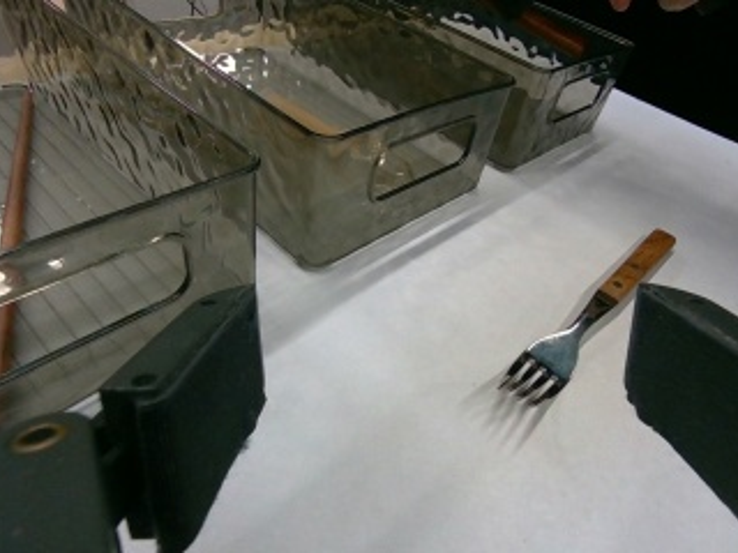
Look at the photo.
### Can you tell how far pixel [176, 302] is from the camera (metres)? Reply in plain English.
The camera sees pixel [176, 302] at a depth of 0.195 m.

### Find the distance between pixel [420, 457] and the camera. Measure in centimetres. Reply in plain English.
Seen from the camera, pixel [420, 457] lies at a depth of 19.2 cm.

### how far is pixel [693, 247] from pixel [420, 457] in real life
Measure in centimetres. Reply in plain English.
Measured point to point, pixel [420, 457] and pixel [693, 247] are 25.8 cm apart.

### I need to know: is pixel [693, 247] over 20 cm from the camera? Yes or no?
yes

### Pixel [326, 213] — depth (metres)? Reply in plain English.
Looking through the camera, pixel [326, 213] is about 0.235 m away.

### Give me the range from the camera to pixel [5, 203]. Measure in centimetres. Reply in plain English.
Pixel [5, 203] lies at roughly 26.2 cm from the camera.

